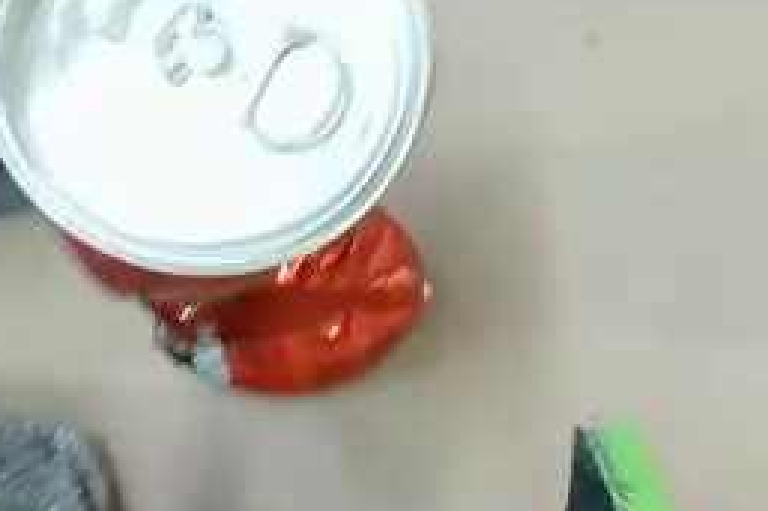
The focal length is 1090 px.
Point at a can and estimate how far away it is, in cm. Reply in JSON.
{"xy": [207, 40], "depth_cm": 12.5}
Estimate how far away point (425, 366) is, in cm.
22.3
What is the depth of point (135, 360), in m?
0.24
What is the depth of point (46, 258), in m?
0.26
